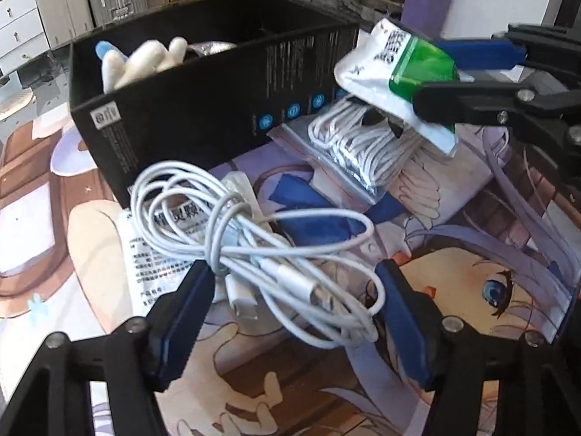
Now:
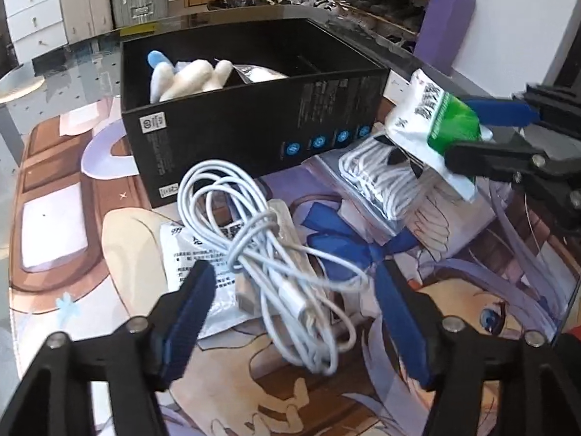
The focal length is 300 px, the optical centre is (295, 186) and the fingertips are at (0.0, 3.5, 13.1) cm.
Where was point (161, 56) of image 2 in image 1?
[109, 46]
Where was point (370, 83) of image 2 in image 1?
[339, 39]
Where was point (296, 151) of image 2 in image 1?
[270, 123]
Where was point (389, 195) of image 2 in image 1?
[366, 159]
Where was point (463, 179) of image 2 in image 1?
[440, 129]
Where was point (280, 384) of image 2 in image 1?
[249, 379]
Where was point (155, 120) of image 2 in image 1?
[108, 112]
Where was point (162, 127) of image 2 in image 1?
[116, 120]
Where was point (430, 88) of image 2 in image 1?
[394, 34]
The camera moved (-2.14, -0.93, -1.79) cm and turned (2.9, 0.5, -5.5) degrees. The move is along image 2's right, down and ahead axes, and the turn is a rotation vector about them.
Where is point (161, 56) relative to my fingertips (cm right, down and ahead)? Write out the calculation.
In image 1: (109, 46)
Lens distortion: too large to triangulate
Estimated depth ≈ 15.2 cm
Right of the camera ≈ -7.9 cm
Down from the camera ≈ -7.6 cm
Offset = (right, down, depth) - fingertips = (-7.9, -7.6, 15.2) - (0.0, 3.5, 13.1) = (-7.9, -11.1, 2.1) cm
Would the fingertips close on that exact spot? no
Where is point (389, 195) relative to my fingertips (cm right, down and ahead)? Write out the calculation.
In image 1: (366, 159)
Lens distortion: too large to triangulate
Estimated depth ≈ 19.2 cm
Right of the camera ≈ 6.2 cm
Down from the camera ≈ 0.6 cm
Offset = (right, down, depth) - fingertips = (6.2, 0.6, 19.2) - (0.0, 3.5, 13.1) = (6.2, -2.9, 6.1) cm
Would the fingertips close on that exact spot? no
